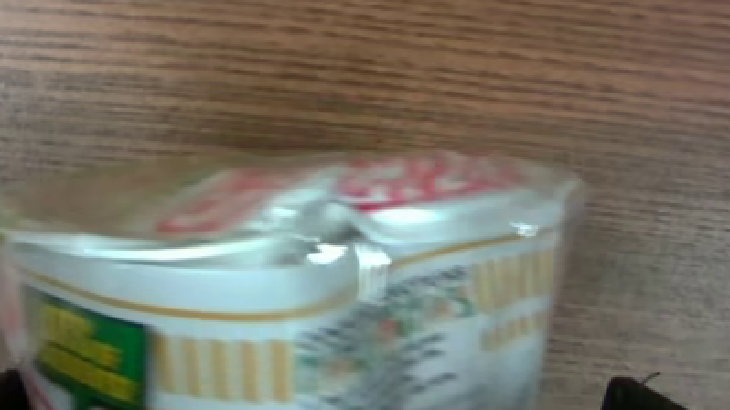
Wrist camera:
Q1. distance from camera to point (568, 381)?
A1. 6.2 in.

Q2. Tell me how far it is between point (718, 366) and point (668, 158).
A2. 2.2 in.

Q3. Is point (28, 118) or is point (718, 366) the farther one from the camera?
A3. Point (718, 366).

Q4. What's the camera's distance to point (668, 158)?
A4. 6.2 in.

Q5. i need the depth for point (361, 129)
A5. 5.9 in.

